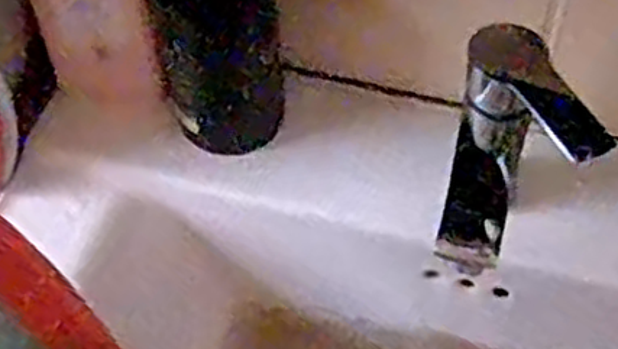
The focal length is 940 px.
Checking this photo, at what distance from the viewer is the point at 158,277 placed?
0.728 meters

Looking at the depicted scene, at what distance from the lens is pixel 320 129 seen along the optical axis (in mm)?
717

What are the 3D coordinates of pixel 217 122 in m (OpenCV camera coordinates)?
(-0.069, -0.040, 0.718)

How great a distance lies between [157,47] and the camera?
2.299 ft

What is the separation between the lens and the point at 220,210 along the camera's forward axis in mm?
728

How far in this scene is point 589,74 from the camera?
25.96 inches

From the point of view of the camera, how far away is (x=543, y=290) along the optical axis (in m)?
0.712

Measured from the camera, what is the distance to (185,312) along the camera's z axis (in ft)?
2.393

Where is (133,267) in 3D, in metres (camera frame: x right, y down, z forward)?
(-0.133, 0.070, 0.728)

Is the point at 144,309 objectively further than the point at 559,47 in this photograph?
Yes

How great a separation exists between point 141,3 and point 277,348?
277mm

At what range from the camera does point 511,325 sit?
2.355 feet

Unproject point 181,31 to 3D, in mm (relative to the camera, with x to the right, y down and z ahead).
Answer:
(-94, -106, 693)

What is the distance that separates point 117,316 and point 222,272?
84mm

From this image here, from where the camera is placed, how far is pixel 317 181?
2.366ft

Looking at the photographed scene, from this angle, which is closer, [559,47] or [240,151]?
[559,47]

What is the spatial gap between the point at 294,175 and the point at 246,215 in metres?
0.047

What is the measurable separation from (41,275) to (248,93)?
8.59 inches

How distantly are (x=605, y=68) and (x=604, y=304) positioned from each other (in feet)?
0.580

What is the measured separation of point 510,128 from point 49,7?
13.46 inches
